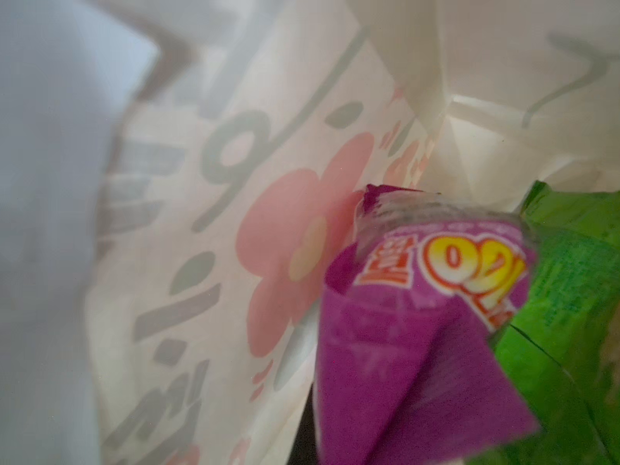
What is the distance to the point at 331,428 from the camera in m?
0.06

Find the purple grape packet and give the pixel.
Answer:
(404,322)

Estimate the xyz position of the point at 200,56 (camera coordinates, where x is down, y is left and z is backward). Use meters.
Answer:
(-0.029, 0.019, -0.049)

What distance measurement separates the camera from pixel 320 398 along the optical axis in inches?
2.32

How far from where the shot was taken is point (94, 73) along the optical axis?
43 mm

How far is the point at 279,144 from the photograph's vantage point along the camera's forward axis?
7.0 centimetres

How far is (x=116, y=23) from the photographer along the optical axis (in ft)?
0.14

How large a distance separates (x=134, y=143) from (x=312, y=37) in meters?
0.04

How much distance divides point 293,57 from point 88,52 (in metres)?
0.04

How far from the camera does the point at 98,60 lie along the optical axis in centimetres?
4.2

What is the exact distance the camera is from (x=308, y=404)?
0.07 meters

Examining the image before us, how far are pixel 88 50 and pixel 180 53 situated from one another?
1.2 cm

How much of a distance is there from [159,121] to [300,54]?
0.106 feet

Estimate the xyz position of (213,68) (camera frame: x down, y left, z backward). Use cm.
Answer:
(-2.8, 1.7, -5.0)

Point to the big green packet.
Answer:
(605, 301)

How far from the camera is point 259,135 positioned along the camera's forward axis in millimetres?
64
